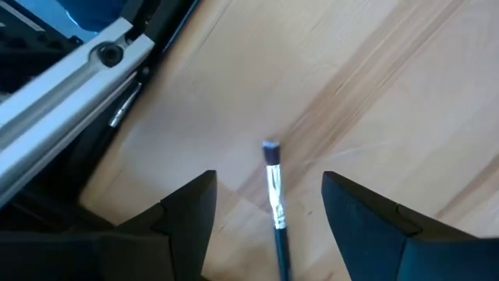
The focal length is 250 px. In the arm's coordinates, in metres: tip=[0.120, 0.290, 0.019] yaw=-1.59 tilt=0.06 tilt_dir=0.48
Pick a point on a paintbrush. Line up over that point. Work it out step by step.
Paintbrush: at (273, 183)
Going straight down, the gripper lands at: (269, 157)
Error right in the picture ≈ 0.002 m
Error up in the picture ≈ -0.017 m
Picture right, in the arm's axes = (cos(yaw), sin(yaw)) = (cos(-1.59), sin(-1.59)) = (-0.019, -1.000)
Picture up, in the arm's axes = (-sin(yaw), cos(yaw)) = (1.000, -0.019)
Move = error right × picture right + error up × picture up = 0.002 × (-0.019, -1.000) + (-0.017) × (1.000, -0.019) = (-0.017, -0.002) m
Target = tip + move = (0.120, 0.290) + (-0.017, -0.002) = (0.103, 0.288) m
Length of the move = √((-0.017)² + (-0.002)²) = 0.017 m
Already lined up (within 0.02 m)? 0.017 < 0.02, so yes
